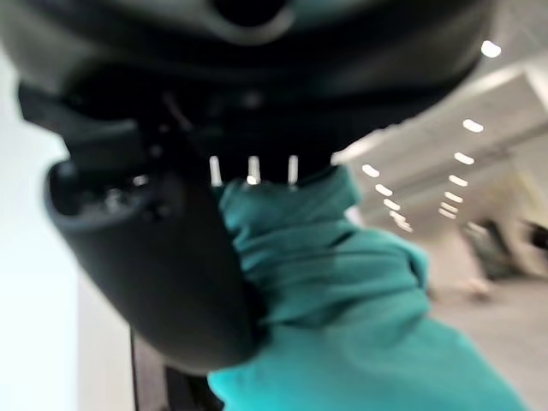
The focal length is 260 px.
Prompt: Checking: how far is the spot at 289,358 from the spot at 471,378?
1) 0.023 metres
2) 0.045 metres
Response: 2) 0.045 metres

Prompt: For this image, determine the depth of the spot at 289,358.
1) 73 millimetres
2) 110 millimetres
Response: 1) 73 millimetres

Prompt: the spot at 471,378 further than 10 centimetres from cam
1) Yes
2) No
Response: 2) No

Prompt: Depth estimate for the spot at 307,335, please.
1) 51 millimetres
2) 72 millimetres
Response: 2) 72 millimetres

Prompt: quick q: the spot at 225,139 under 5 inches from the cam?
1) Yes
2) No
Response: 1) Yes

